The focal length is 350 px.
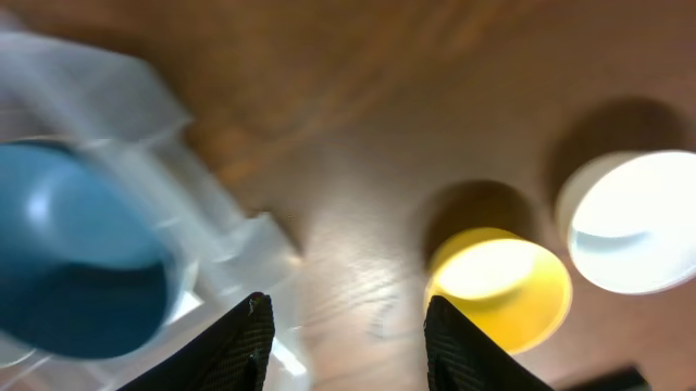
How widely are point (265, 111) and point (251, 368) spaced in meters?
0.24

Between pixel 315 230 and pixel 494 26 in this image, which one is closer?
pixel 494 26

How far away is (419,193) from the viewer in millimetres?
314

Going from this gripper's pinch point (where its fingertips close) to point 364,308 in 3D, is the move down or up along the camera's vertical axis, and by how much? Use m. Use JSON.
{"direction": "down", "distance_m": 0.082}

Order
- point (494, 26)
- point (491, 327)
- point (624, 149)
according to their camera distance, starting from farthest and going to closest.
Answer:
1. point (491, 327)
2. point (624, 149)
3. point (494, 26)

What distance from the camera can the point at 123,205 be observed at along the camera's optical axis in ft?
0.98

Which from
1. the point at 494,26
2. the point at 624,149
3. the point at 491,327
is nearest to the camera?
the point at 494,26

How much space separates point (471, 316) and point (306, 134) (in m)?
0.24

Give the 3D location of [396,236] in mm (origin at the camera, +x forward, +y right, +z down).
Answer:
(329, 48, 39)

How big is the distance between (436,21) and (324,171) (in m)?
0.15

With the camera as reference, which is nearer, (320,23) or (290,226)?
(320,23)

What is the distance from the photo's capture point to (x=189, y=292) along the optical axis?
0.35 m

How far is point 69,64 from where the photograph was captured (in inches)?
11.22

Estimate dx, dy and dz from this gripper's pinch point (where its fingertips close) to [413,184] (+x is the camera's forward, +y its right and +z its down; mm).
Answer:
(216, 61, -44)

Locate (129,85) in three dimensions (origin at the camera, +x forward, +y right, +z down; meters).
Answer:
(0.289, -0.177, -0.090)

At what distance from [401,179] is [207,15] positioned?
8.03 inches

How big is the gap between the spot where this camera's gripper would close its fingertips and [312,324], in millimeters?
291

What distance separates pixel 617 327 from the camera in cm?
35.7

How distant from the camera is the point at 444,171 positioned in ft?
1.00

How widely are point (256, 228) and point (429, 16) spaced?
23.1cm

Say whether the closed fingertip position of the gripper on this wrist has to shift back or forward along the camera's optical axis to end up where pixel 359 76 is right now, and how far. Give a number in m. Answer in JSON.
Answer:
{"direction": "forward", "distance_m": 0.187}

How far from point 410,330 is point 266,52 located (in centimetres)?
29.8

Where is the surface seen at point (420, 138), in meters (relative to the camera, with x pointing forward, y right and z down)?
(0.297, 0.063, -0.047)

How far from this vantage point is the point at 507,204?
31.5 cm

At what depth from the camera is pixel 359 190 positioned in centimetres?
31.5

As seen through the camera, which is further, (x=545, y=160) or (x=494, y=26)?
(x=545, y=160)

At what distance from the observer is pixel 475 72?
0.912 feet
